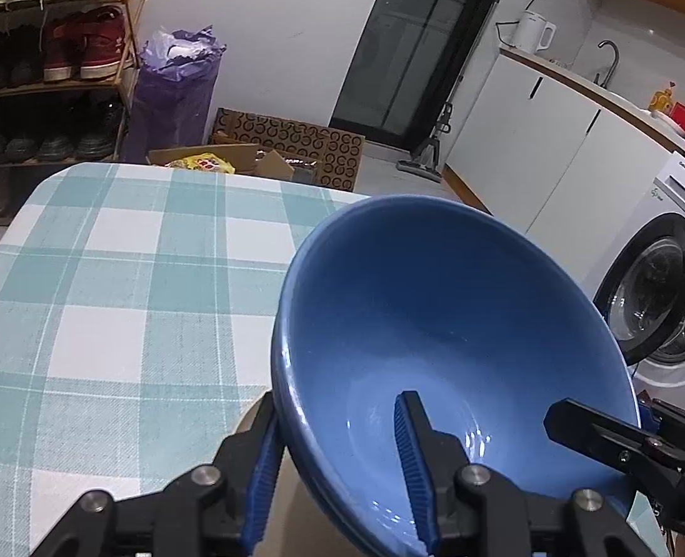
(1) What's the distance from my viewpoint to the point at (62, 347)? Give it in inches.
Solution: That's 9 inches.
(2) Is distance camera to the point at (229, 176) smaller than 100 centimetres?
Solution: yep
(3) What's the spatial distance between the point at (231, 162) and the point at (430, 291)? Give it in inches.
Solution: It's about 34 inches.
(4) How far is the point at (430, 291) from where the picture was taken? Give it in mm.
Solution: It's about 194 millimetres away.
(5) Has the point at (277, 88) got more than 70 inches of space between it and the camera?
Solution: nope
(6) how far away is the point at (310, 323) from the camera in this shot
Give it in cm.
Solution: 14 centimetres, roughly.
